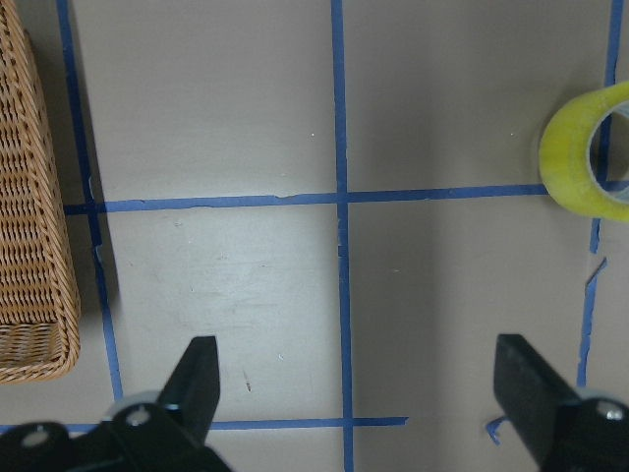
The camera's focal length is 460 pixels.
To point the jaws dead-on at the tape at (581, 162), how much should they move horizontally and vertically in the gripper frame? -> Go 18.5 cm right and 5.2 cm up.
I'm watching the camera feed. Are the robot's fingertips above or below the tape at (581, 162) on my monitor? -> In the picture, the robot's fingertips are below the tape at (581, 162).
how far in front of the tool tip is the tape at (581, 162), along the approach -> About 21.8 cm, forward only.
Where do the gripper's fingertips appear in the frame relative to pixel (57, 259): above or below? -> The gripper's fingertips appear below pixel (57, 259) in the frame.
